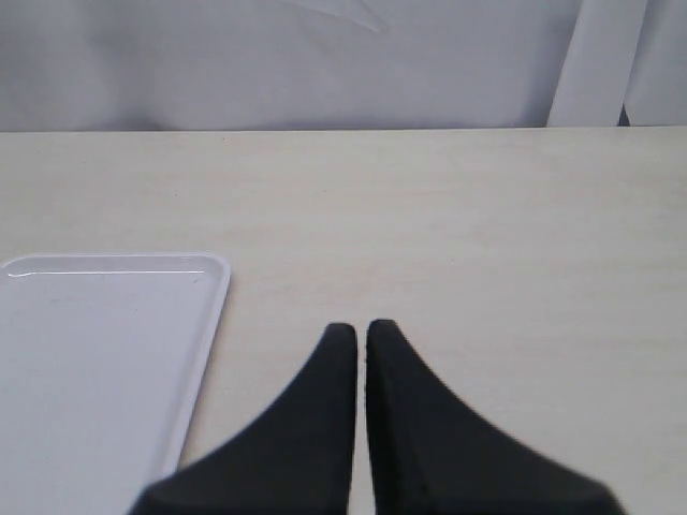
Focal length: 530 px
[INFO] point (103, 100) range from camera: 71.0cm
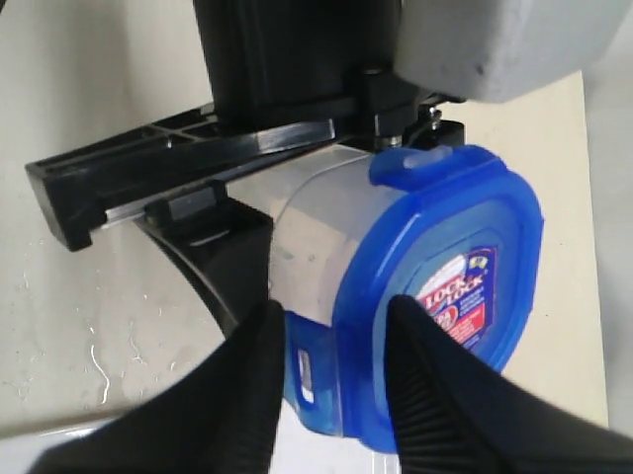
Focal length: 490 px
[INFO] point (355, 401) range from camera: 12.2cm
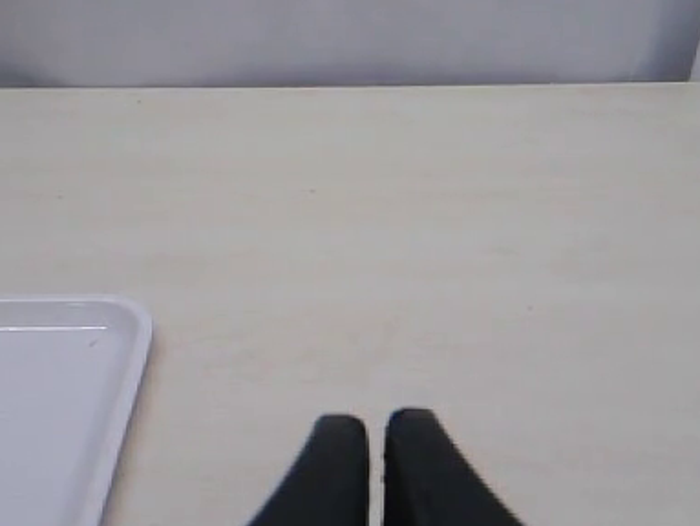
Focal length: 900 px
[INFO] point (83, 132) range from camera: 64.1cm
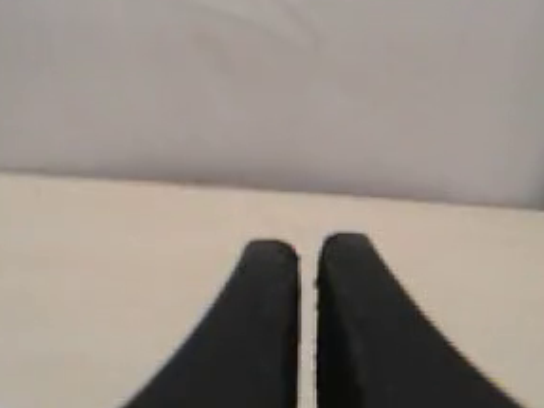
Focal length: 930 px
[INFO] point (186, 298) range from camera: 60.8cm
